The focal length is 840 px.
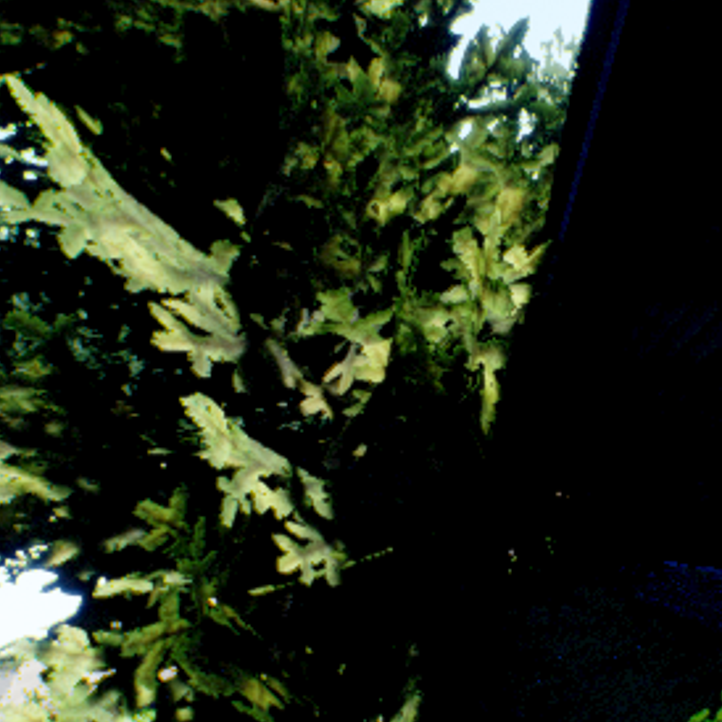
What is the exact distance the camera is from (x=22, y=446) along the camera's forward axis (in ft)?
23.9

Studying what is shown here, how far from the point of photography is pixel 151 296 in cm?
956

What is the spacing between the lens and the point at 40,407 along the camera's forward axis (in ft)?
24.2

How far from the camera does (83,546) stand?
717cm

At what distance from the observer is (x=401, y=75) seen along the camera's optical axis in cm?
913

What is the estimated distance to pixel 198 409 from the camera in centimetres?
588

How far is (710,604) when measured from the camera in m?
11.3

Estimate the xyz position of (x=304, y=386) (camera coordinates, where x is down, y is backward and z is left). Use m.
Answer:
(0.25, -7.50, 0.41)

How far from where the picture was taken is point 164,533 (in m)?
5.87

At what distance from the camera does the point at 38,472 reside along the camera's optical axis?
25.9 ft
